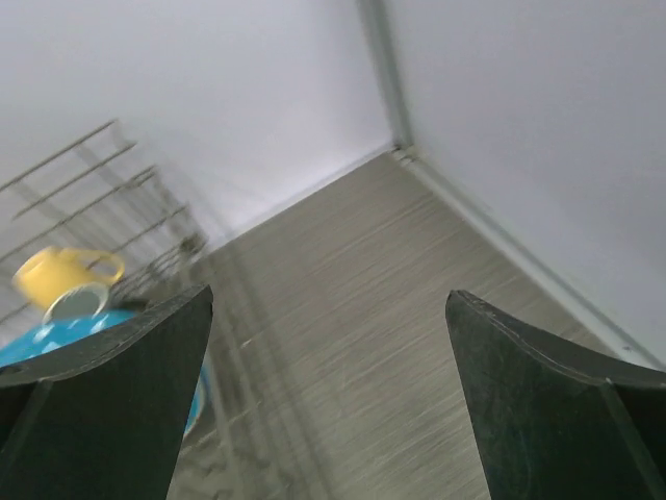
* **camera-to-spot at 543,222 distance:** 464 mm
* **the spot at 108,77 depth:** 492 mm
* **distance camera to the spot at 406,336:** 460 mm
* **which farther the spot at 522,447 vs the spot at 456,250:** the spot at 456,250
